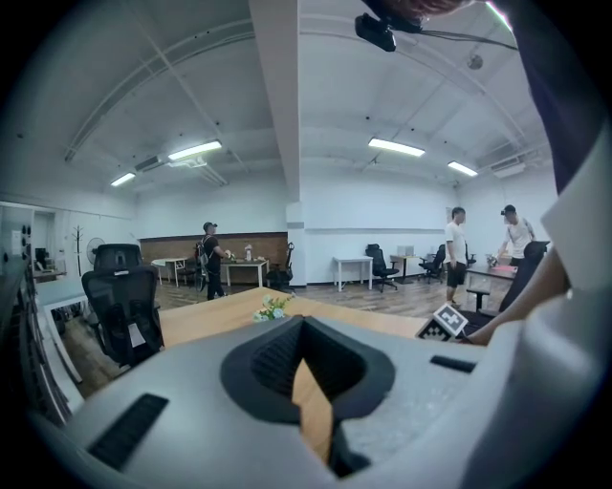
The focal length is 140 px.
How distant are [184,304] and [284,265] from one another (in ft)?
7.435

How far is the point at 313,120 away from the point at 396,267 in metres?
3.907

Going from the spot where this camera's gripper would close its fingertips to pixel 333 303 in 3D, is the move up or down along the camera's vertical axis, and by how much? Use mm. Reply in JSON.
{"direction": "down", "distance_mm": 1010}

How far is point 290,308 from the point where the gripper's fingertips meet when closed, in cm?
72.6

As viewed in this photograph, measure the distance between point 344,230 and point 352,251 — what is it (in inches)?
22.06

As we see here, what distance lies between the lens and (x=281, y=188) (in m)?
3.329

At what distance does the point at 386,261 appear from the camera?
351.9 cm

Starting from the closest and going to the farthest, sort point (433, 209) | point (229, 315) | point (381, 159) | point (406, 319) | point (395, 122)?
point (406, 319)
point (229, 315)
point (395, 122)
point (381, 159)
point (433, 209)

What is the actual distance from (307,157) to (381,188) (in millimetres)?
2055

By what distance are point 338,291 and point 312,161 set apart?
9.931 feet

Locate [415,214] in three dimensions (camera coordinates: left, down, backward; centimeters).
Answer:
(-312.7, -84.3, -345.2)

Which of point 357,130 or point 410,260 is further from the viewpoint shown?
point 410,260

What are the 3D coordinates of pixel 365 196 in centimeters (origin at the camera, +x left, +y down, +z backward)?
(-154.6, -121.8, -339.9)

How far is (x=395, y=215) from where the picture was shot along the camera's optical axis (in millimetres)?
3439

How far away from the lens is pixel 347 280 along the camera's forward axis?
3.488 m

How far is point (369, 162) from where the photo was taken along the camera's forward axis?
2.960 m

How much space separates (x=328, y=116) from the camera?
2001 millimetres

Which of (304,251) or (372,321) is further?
(304,251)

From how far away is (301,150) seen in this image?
112.15 inches

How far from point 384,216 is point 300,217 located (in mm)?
2189

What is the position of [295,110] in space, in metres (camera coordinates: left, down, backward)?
(0.072, -1.008, -0.852)

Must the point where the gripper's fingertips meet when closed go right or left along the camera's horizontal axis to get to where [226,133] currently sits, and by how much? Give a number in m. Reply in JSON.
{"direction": "left", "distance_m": 1.410}

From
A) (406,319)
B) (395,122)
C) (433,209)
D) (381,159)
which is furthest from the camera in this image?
(433,209)

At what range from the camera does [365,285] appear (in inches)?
130.77

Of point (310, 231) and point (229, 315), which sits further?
point (310, 231)

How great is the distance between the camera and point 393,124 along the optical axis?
1976 mm

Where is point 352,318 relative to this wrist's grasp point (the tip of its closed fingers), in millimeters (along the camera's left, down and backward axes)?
(-216, 297, -506)
